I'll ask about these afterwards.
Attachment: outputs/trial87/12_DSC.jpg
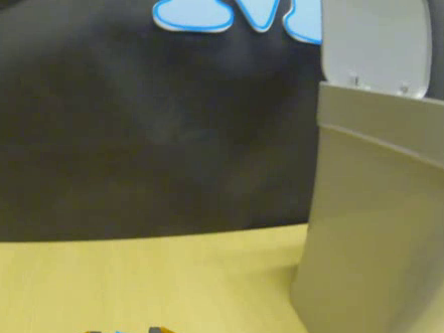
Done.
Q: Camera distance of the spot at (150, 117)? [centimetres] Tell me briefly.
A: It's 48.4 cm away.
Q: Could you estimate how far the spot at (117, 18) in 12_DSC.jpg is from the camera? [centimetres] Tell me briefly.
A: 42.9 cm, roughly.
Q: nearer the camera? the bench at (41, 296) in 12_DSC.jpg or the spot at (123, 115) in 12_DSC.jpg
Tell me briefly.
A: Should be the bench at (41, 296) in 12_DSC.jpg.
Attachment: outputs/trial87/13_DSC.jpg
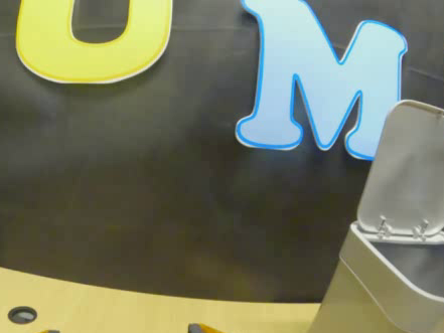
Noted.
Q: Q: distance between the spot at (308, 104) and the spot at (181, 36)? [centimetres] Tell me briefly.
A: Around 26.9 cm, point to point.
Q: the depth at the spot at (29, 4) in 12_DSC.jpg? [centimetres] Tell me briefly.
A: 37.5 cm or so.
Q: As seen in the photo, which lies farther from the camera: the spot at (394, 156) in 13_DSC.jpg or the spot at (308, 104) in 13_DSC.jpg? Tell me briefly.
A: The spot at (308, 104) in 13_DSC.jpg is the farther one.
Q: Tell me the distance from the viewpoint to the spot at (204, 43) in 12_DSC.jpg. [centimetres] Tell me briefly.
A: Its depth is about 48.4 cm.
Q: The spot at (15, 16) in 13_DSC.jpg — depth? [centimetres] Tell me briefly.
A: The camera is 49.5 cm from the spot at (15, 16) in 13_DSC.jpg.
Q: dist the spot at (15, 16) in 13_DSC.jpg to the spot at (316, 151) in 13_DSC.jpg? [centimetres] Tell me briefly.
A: Straight line: 67.2 cm.
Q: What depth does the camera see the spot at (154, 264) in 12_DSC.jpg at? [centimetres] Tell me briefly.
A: 46.3 cm, roughly.
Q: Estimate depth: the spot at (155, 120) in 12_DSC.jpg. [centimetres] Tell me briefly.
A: The spot at (155, 120) in 12_DSC.jpg sits about 48.7 cm away.
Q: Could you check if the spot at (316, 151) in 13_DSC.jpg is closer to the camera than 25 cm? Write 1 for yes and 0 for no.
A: 0
